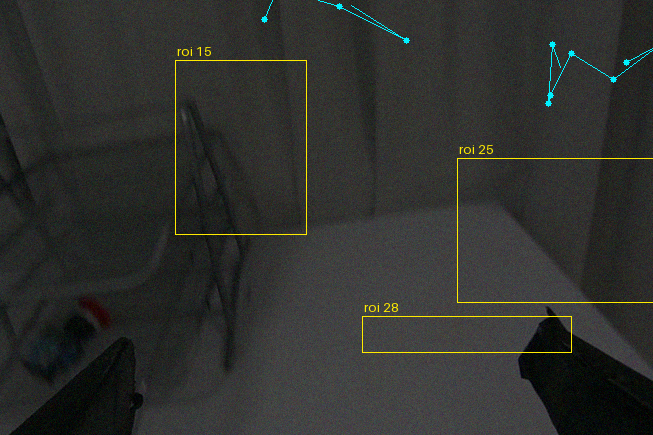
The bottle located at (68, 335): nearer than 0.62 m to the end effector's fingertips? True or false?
true
